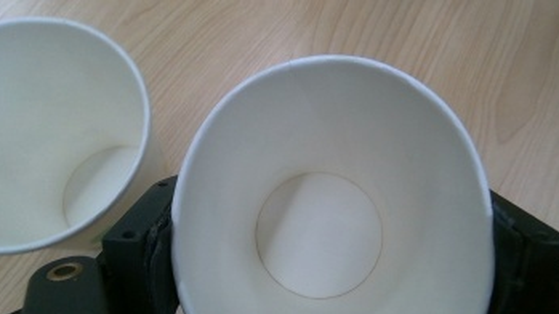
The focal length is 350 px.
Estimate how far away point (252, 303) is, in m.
0.10
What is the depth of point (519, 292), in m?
0.07
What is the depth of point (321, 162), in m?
0.13
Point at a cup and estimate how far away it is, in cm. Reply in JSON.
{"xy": [333, 244], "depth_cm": 13.1}
